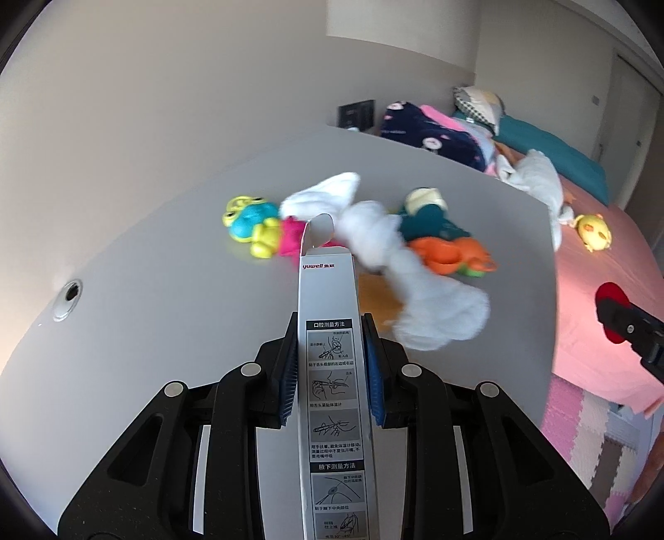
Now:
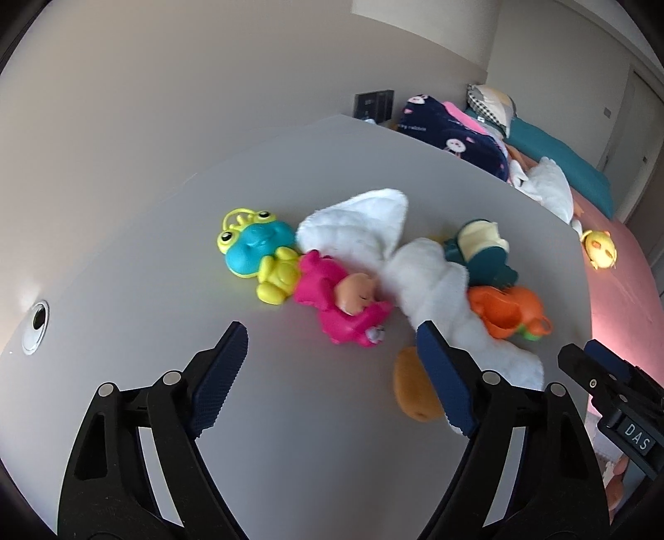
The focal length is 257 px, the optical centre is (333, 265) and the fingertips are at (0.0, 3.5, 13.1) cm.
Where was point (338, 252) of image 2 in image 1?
[309, 218]
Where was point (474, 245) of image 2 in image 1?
[416, 206]
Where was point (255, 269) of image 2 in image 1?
[250, 233]
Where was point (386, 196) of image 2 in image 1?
[345, 178]
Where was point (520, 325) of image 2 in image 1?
[460, 263]
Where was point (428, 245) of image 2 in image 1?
[369, 203]
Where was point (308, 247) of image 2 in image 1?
[287, 215]
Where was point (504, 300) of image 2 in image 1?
[445, 245]
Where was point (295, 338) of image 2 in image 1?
[279, 280]
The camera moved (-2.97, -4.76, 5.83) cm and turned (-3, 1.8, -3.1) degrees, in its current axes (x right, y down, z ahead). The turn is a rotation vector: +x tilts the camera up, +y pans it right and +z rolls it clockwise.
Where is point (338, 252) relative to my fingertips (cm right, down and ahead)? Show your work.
Same point in image 1: (309, 218)
Lens distortion: small
Without the rotation = (309, 218) rotated by (3, -1.8, 3.1) degrees = (304, 202)
Parallax in y = 202 - 252 = -50 px
Pixels from centre = 202 - 265 = -63 px
Depth = (focal length * move down - pixels from centre * move ahead) / parallax = (257 * (-4.76) - (-63) * 5.83) / (-50) = (-1223.32 - (-367.29)) / (-50) = -856.03 / (-50) = 17.1 cm
Right of the camera = (x - centre x) * depth / focal length = (338 - 333) * 17.1 / 257 = 0.3 cm
Down from the camera = (y - centre y) * depth / focal length = (252 - 265) * 17.1 / 257 = -0.9 cm
Offset = (right, down, depth) - fingertips = (0.3, -0.9, 17.1) - (0.0, 3.5, 13.1) = (0.3, -4.4, 4.0) cm
If I closed now, would that point be between the fingertips? no
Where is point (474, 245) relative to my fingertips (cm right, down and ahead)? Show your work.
Same point in image 1: (416, 206)
Lens distortion: too large to triangulate
Depth ~ 16.6 cm
Right of the camera ~ 10.3 cm
Down from the camera ~ -1.4 cm
Offset = (right, down, depth) - fingertips = (10.3, -1.4, 16.6) - (0.0, 3.5, 13.1) = (10.3, -4.9, 3.5) cm
If I closed now, would that point be between the fingertips? no
